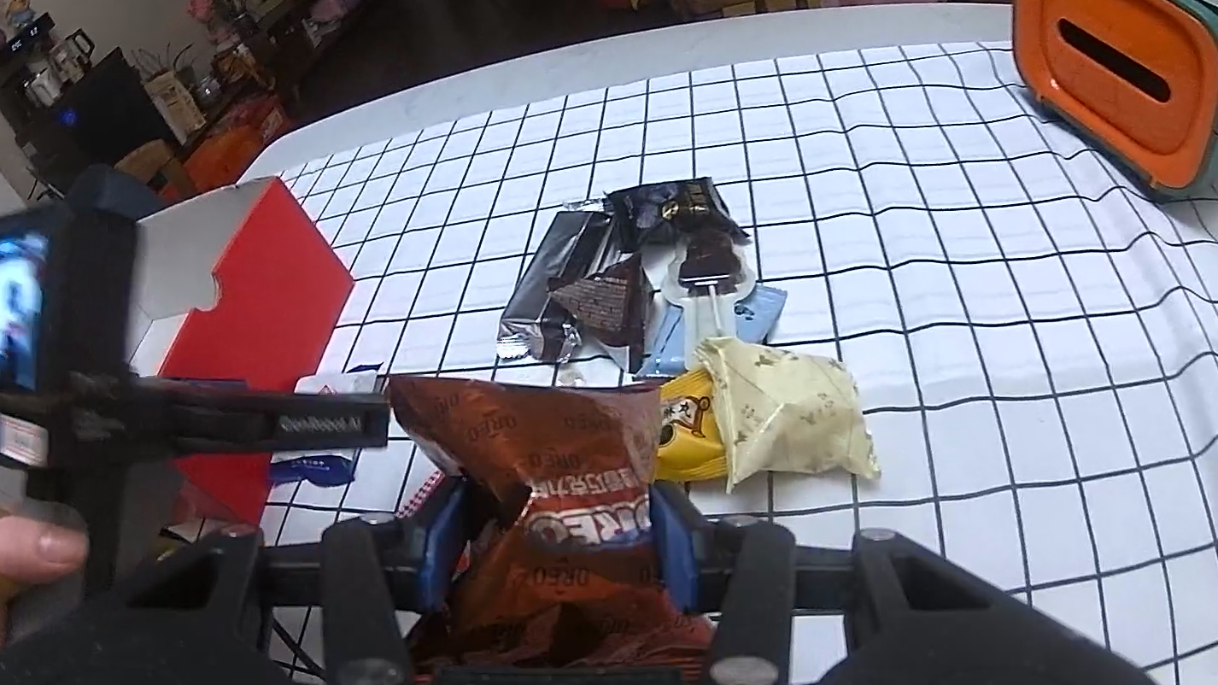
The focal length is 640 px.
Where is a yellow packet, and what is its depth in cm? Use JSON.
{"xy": [689, 442], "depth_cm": 26.7}
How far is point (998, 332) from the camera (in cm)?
27.4
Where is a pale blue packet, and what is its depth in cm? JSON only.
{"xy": [755, 315], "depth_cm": 32.1}
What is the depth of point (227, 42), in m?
2.729
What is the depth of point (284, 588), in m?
0.085
